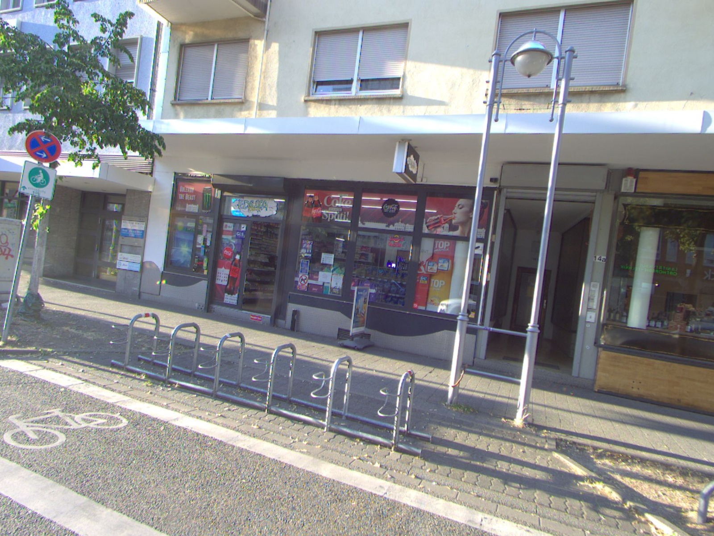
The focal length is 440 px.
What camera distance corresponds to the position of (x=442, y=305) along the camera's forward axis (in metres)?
8.63

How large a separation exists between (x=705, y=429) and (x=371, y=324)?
18.1 ft

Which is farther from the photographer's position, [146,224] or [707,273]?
[707,273]

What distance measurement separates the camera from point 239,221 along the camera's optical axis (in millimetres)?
10476

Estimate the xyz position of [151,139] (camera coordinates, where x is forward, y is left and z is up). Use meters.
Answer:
(6.88, 3.21, 1.93)

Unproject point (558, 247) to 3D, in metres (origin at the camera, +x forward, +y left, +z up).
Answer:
(12.93, -5.86, 0.58)

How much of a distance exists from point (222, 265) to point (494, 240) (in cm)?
628

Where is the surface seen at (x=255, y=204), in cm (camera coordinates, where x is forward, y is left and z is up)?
(1031, 238, 141)

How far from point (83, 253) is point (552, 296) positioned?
14.6 metres

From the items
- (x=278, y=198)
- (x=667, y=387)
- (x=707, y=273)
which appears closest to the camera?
(x=667, y=387)

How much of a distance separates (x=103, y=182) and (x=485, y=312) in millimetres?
9393

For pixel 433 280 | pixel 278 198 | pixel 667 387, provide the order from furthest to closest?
1. pixel 278 198
2. pixel 433 280
3. pixel 667 387

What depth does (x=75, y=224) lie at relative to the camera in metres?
13.8

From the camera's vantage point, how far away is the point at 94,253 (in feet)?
47.3

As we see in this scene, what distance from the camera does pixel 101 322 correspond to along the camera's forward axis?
8.01 metres

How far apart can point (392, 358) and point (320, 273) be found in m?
3.79

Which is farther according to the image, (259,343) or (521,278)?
(521,278)

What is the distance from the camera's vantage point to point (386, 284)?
10359mm

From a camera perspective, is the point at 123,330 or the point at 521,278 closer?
the point at 123,330

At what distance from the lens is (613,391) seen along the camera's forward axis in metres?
7.31

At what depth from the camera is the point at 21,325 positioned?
6.58 metres

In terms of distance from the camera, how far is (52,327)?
7.00 metres

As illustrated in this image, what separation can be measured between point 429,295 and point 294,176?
398cm
